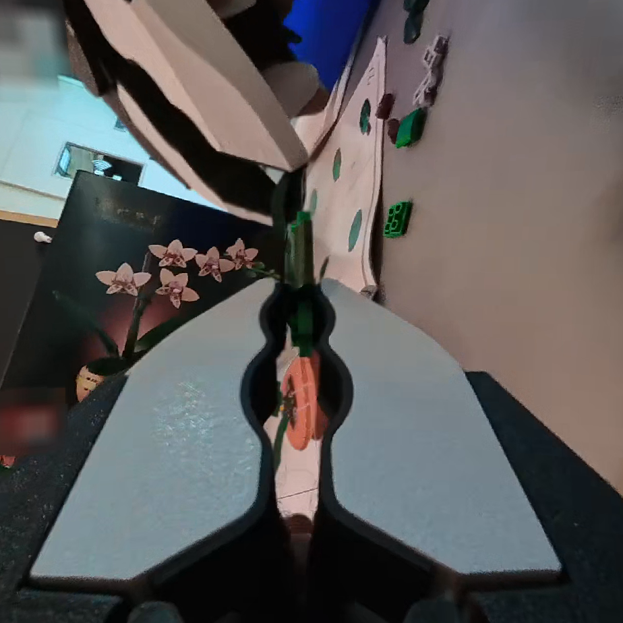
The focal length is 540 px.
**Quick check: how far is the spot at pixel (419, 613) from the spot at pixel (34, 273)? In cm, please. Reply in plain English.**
The direct distance between the spot at pixel (419, 613) and the spot at pixel (34, 273) works out to 55.3cm.

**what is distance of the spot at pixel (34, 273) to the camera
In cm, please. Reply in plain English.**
The range from the camera to the spot at pixel (34, 273) is 52.7cm.

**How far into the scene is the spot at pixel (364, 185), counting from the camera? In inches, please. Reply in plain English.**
The camera is separated from the spot at pixel (364, 185) by 13.0in.

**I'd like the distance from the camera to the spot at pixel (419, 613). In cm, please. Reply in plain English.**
From where the picture was taken, the spot at pixel (419, 613) is about 5.9cm away.

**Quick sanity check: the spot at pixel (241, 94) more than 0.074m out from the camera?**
Yes.

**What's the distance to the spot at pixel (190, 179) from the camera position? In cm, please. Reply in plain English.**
From where the picture was taken, the spot at pixel (190, 179) is about 17.8cm away.

